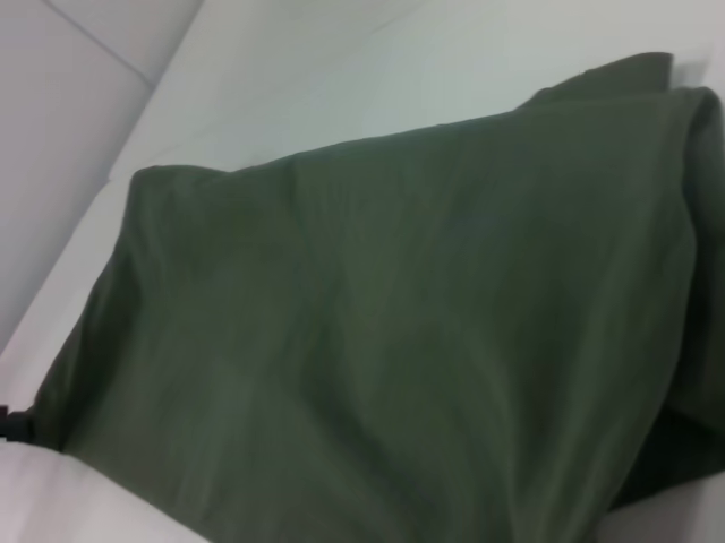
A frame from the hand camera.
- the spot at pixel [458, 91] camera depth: 416 millimeters
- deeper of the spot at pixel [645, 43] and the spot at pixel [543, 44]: the spot at pixel [543, 44]
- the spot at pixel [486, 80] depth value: 400 millimeters
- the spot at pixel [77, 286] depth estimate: 807 millimeters
